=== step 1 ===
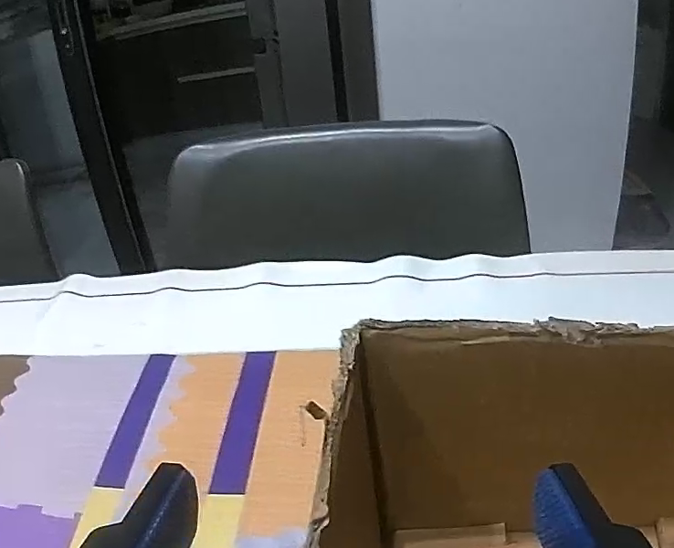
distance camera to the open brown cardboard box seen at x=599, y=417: 0.22 metres
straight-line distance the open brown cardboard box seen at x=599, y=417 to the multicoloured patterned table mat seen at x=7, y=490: 0.39 metres
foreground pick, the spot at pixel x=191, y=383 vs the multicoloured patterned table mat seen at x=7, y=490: the multicoloured patterned table mat seen at x=7, y=490
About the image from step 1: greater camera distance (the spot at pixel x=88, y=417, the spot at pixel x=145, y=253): the spot at pixel x=145, y=253
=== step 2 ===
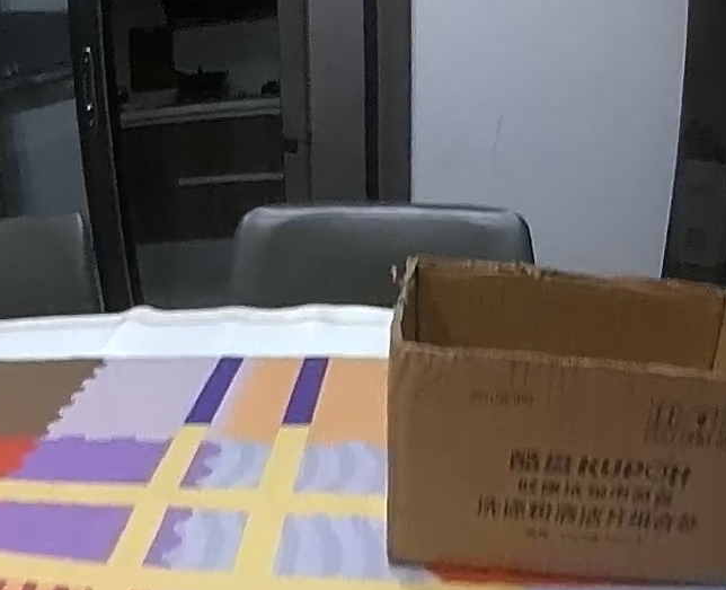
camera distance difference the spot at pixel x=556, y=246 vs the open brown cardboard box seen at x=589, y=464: 1.20 metres
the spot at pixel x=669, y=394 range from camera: 0.33 metres
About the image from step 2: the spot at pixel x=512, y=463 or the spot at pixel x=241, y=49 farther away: the spot at pixel x=241, y=49
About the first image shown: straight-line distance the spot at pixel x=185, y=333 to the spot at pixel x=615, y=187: 1.17 metres
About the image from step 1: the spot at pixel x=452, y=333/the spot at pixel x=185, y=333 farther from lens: the spot at pixel x=185, y=333
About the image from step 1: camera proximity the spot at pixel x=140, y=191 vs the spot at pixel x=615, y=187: the spot at pixel x=615, y=187
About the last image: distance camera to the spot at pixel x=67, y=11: 1.52 metres
